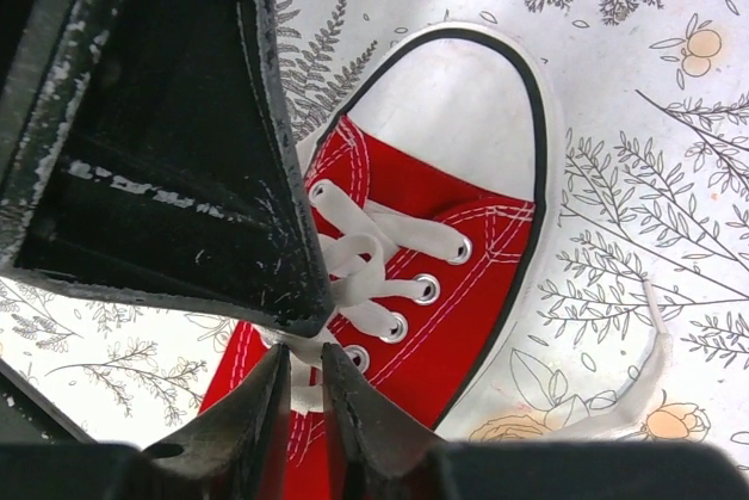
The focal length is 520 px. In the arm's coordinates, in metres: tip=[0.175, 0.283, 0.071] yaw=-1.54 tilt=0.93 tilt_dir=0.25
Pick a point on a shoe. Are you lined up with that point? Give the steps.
Shoe: at (441, 286)
Spot straight below the gripper: (312, 353)
Offset right in the picture ≈ 0.038 m
Offset up in the picture ≈ 0.020 m
Picture right, in the arm's axes = (cos(yaw), sin(yaw)) = (cos(-1.54), sin(-1.54)) = (0.031, -1.000)
Picture up, in the arm's axes = (-sin(yaw), cos(yaw)) = (1.000, 0.031)
Move = offset right × picture right + offset up × picture up = 0.038 × (0.031, -1.000) + 0.020 × (1.000, 0.031) = (0.021, -0.037) m
Goal = tip + move = (0.175, 0.283) + (0.021, -0.037) = (0.196, 0.246) m
Distance to move = √(0.021² + (-0.037)²) = 0.043 m
Lined up (within 0.02 m)? 0.043 ≥ 0.02, so no
